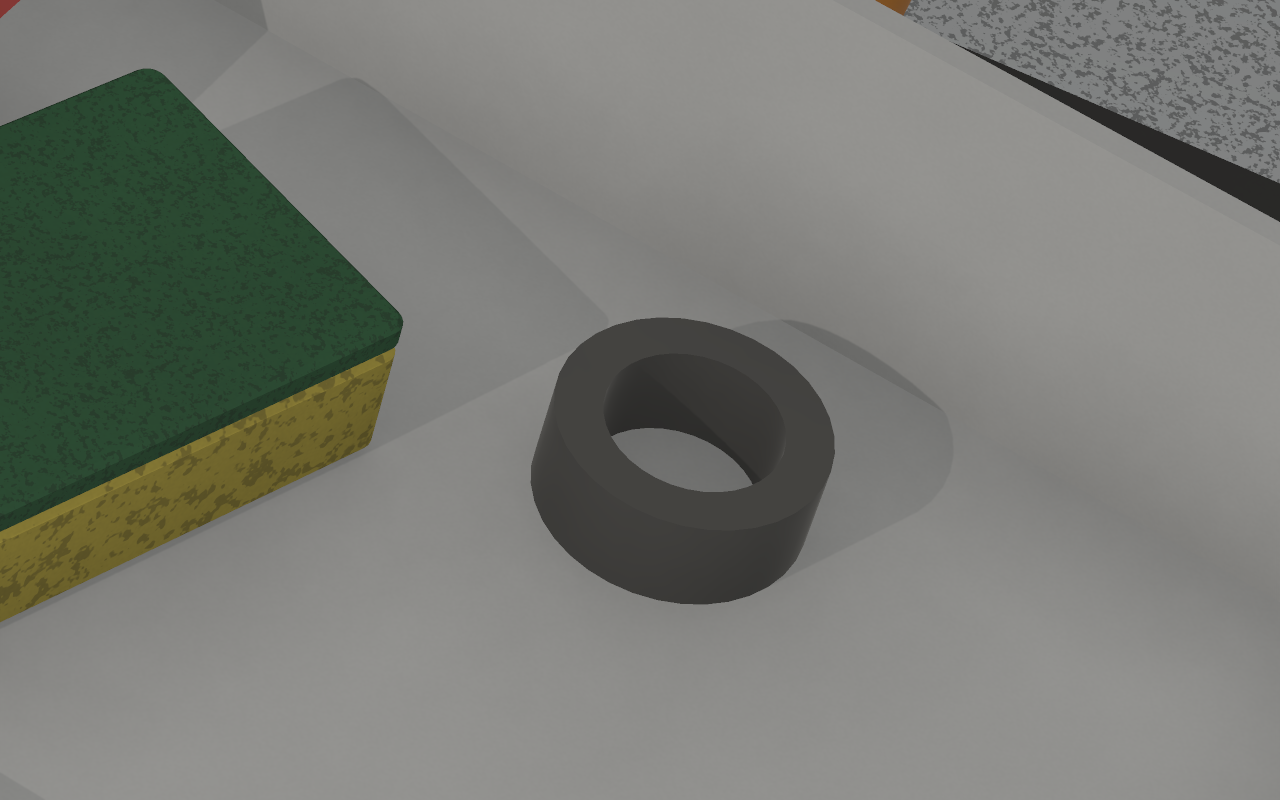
What distance is the spot at 780,710 from the camera at? Measure in meters. Digits only.
Answer:
0.857
the camera and the spot at 905,182 less than 0.42 m apart? (yes/no)
Answer:
no
What's the distance between the spot at 905,182 and the spot at 780,710? Measure in meters. Digits only.
Answer:
0.098
How much distance lies between the spot at 1229,681 and the spot at 1103,491, point to point? Measure in meters. Digits only.
Answer:
0.044
Range to the spot at 610,742? Measure in meters. Digits only.
Answer:
0.844
Range to the spot at 439,40? Measure in meters. Digits only.
Answer:
0.924
